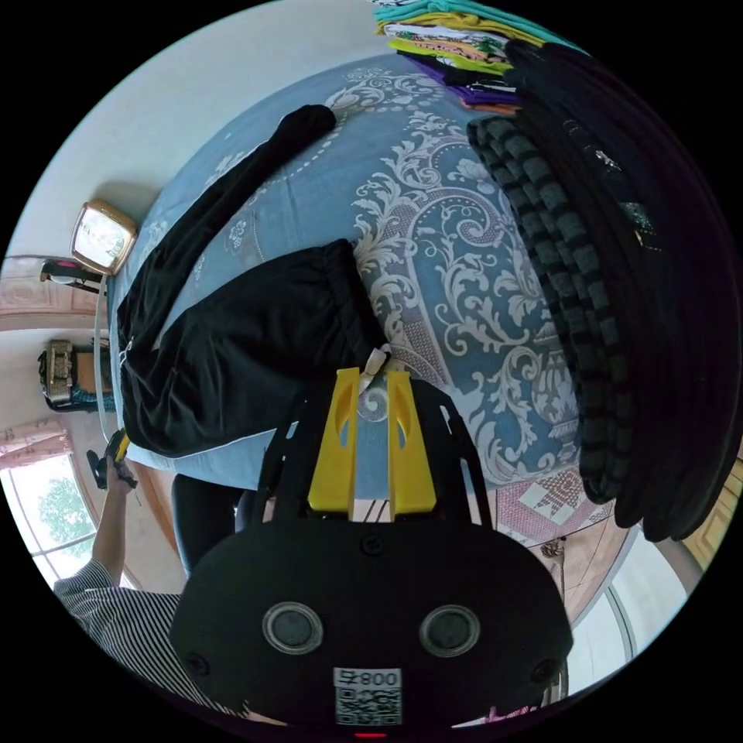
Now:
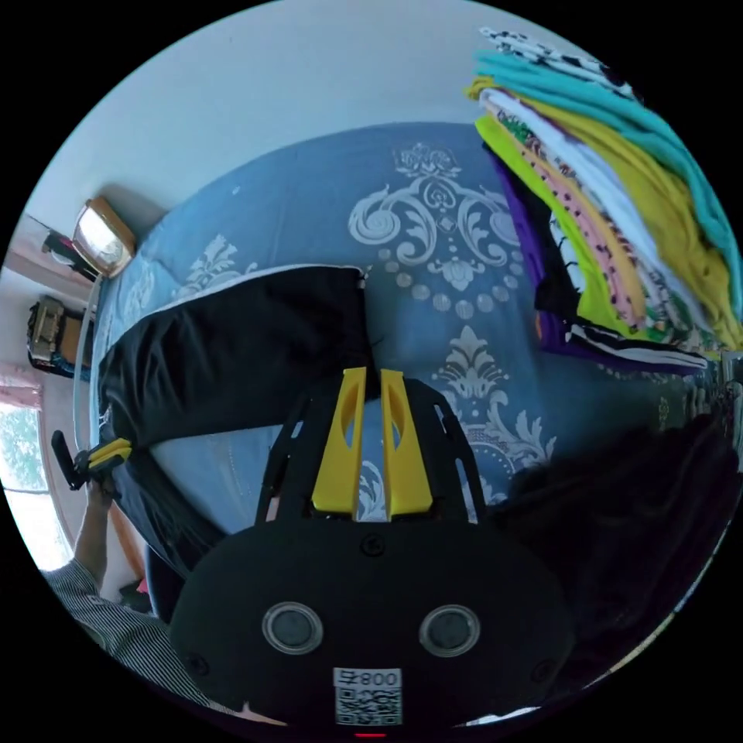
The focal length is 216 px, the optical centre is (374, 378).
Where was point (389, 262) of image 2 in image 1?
[358, 108]
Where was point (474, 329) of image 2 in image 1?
[422, 111]
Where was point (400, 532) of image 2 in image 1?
on the gripper
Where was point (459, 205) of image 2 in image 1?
[395, 82]
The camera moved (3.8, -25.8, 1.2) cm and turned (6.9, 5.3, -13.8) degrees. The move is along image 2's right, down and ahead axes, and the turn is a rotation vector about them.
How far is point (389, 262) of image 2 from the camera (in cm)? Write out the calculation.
Match in image 1: (358, 108)
Lens distortion: too large to triangulate
Depth by eye ~ 19.6 cm
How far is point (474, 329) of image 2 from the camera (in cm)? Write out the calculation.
Match in image 1: (422, 111)
Lens distortion: too large to triangulate
Depth by eye ~ 17.4 cm
